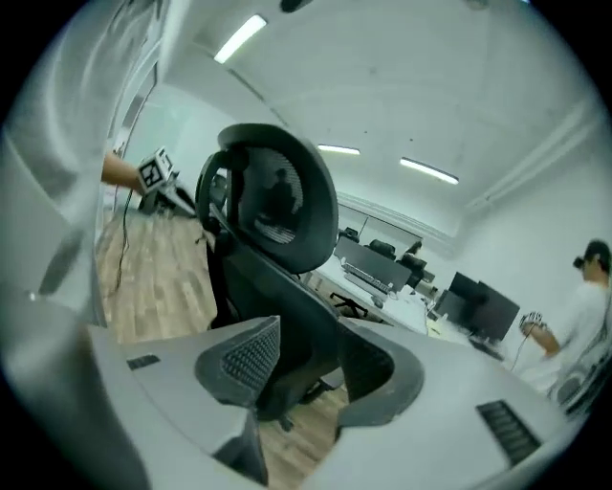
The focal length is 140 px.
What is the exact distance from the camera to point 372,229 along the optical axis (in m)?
4.344

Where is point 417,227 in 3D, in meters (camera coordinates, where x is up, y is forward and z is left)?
(0.464, 3.268, -2.927)

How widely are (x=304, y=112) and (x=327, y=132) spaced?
0.852 metres

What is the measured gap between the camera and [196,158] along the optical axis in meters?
2.452

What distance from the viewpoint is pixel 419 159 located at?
261.6cm

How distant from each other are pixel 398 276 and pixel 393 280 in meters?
0.065

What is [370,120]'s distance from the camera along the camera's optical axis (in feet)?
7.792

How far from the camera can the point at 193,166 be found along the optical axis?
8.129 ft

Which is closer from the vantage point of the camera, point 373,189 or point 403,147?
point 403,147

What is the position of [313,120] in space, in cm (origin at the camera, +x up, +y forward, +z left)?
(336.2, 318.2, -17.2)

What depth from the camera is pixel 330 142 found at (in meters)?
3.860

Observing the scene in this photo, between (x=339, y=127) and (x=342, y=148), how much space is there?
26.51 inches

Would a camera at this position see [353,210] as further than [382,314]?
Yes

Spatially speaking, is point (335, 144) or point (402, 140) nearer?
point (402, 140)

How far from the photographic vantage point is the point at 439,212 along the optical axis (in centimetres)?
288.8

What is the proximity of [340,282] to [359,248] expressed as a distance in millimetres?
578

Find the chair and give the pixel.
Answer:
[278,211]

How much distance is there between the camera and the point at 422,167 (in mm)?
2137
